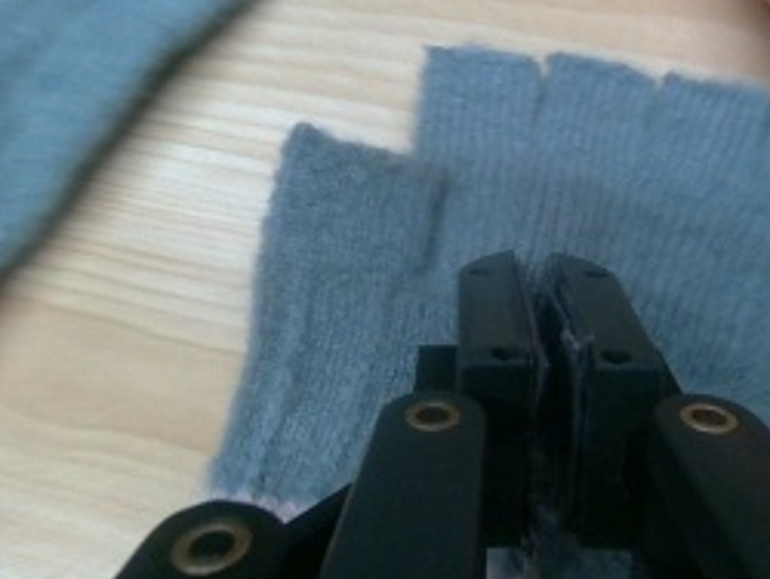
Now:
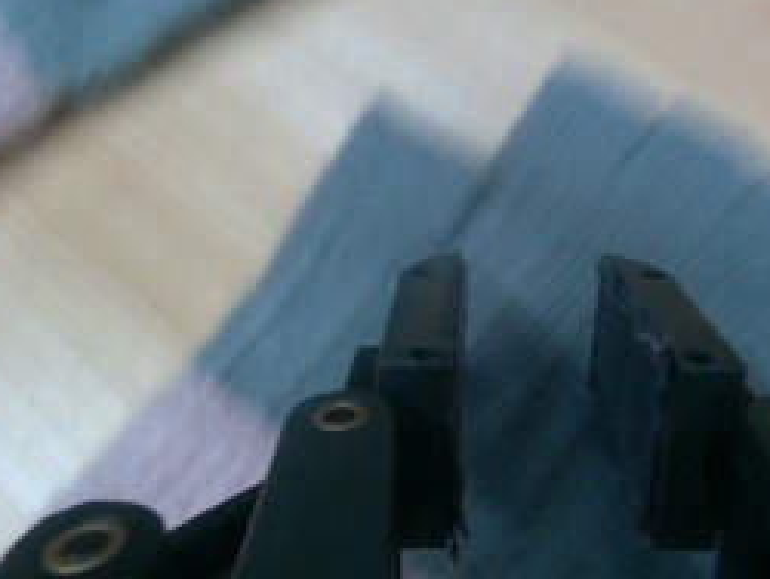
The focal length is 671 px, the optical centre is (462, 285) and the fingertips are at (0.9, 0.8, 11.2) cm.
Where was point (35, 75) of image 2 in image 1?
out of view
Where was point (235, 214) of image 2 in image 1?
[210, 320]
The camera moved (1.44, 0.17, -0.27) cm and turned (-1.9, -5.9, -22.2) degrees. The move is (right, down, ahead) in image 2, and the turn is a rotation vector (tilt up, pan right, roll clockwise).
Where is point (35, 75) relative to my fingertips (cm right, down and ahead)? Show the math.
In image 1: out of view, so can't triangulate
Estimated depth ≈ 15.5 cm
Right of the camera = (x − centre x) × depth ÷ focal length = (35 − 462) × 15.5 ÷ 671 = -9.9 cm
Down from the camera = (y − centre y) × depth ÷ focal length = (75 − 285) × 15.5 ÷ 671 = -4.9 cm
Offset = (right, down, depth) − fingertips = (-9.9, -4.9, 15.5) − (0.9, 0.8, 11.2) = (-10.8, -5.7, 4.3) cm
Would closing now pinch that exact spot? no
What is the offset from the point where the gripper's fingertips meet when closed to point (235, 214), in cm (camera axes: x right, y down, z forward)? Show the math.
In image 1: (210, 320)
Lens distortion: small
With the camera's turn undone = (210, 320) rotated by (1.9, 5.9, 22.2) degrees = (294, 216)
Shift in x = 294 − 235 = 59 px
Pixels from centre = 294 − 462 = -168 px
Depth = (focal length × move right − pixels from centre × move ahead) ÷ shift = (671 × 1.44 − (-168) × (-0.27)) ÷ 59 = (966.24 − 45.36) ÷ 59 = 920.88 ÷ 59 = 15.6 cm
Right of the camera = (x − centre x) × depth ÷ focal length = (235 − 462) × 15.6 ÷ 671 = -5.3 cm
Down from the camera = (y − centre y) × depth ÷ focal length = (214 − 285) × 15.6 ÷ 671 = -1.7 cm
Offset = (right, down, depth) − fingertips = (-5.3, -1.7, 15.6) − (0.9, 0.8, 11.2) = (-6.2, -2.5, 4.4) cm
Would closing now pinch that exact spot? no
